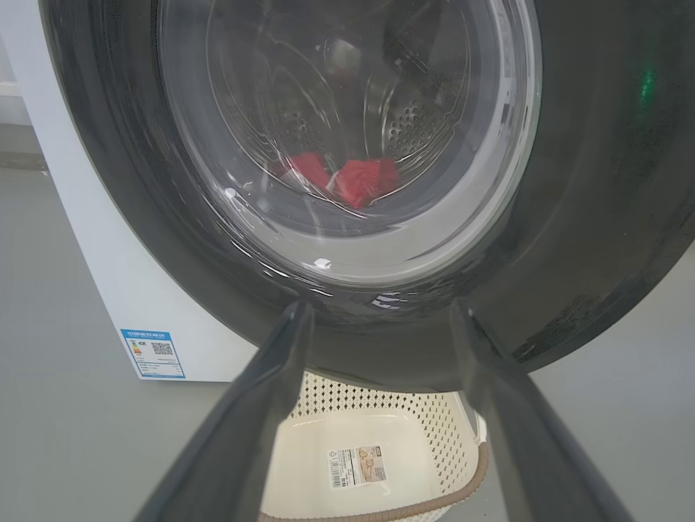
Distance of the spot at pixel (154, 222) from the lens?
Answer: 14.1 in.
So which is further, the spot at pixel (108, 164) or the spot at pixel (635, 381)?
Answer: The spot at pixel (635, 381).
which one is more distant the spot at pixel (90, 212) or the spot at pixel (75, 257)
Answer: The spot at pixel (75, 257).
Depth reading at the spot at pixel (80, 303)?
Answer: 28.4 in.
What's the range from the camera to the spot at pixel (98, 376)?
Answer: 24.0 in.
